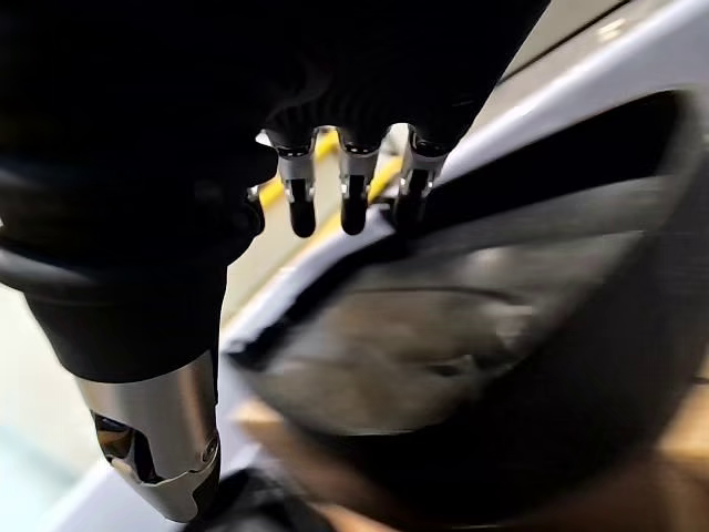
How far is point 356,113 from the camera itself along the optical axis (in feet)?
0.272

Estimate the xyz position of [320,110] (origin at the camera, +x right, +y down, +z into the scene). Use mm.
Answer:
(-4, -40, 81)

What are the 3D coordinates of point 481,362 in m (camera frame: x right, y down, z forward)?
(0.065, 0.036, 0.159)

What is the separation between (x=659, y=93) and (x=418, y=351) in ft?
0.644

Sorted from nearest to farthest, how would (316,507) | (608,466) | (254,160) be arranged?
(254,160) → (608,466) → (316,507)

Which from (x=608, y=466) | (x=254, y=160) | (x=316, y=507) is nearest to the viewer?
(x=254, y=160)

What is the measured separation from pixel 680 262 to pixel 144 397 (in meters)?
0.177

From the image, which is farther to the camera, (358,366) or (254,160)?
(358,366)

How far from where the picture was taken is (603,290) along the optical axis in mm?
124

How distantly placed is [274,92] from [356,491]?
15.6 cm

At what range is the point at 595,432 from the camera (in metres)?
0.111

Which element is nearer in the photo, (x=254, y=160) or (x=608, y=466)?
(x=254, y=160)

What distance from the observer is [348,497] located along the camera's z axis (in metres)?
0.157

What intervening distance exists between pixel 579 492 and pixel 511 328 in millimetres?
77

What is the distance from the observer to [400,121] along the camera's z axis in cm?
8.9

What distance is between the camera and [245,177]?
0.202ft

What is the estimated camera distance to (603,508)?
109mm

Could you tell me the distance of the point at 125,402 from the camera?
2.87 inches

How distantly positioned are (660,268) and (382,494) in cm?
13.5

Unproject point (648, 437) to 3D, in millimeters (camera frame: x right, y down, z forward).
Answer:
(94, 46, 105)

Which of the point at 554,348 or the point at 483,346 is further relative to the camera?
the point at 483,346

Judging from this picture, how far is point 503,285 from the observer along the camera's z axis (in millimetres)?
203

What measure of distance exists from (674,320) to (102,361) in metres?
0.169
